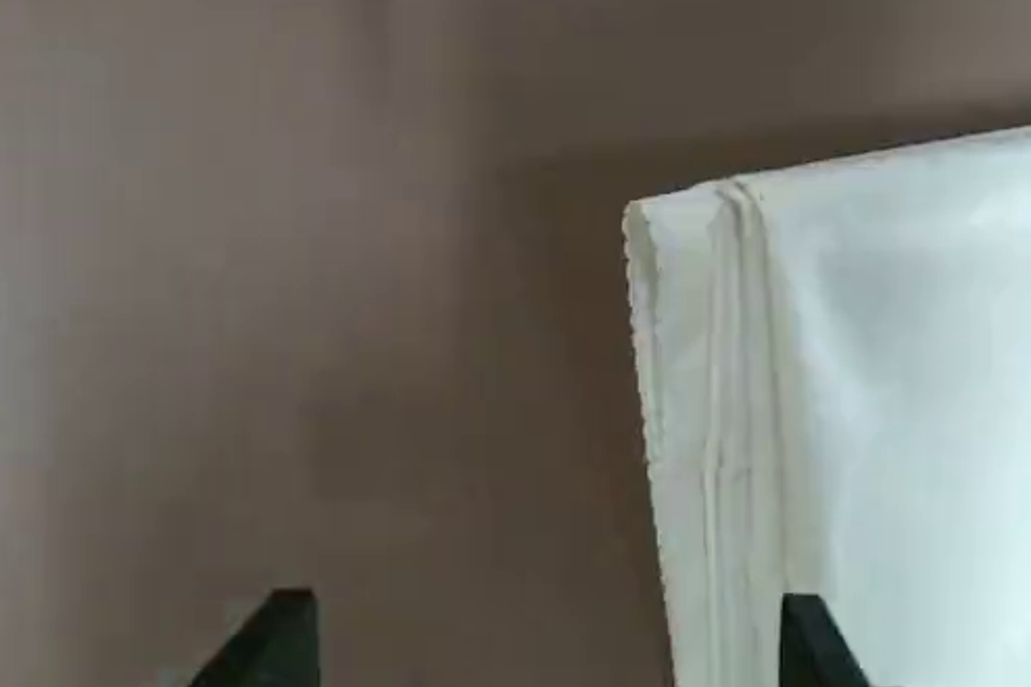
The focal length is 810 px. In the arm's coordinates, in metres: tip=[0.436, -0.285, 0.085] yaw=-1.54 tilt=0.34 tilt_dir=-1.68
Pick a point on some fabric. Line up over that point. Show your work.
Fabric: at (952, 374)
Spot straight below the gripper: (479, 477)
Gap right in the image: about 0.152 m
Gap up in the image: about 0.022 m
Image right, in the arm's axes = (cos(yaw), sin(yaw)) = (cos(-1.54), sin(-1.54)) = (0.031, -1.000)
Image up, in the arm's axes = (-sin(yaw), cos(yaw)) = (1.000, 0.031)
Move = gap right * image right + gap up * image up = 0.152 * (0.031, -1.000) + 0.022 * (1.000, 0.031) = (0.027, -0.151) m
New position = tip + move = (0.436, -0.285) + (0.027, -0.151) = (0.463, -0.436) m
Length of the move = sqrt(0.027^2 + (-0.151)^2) = 0.153 m
Already lined up (within 0.02 m)? 0.153 >= 0.02, so no
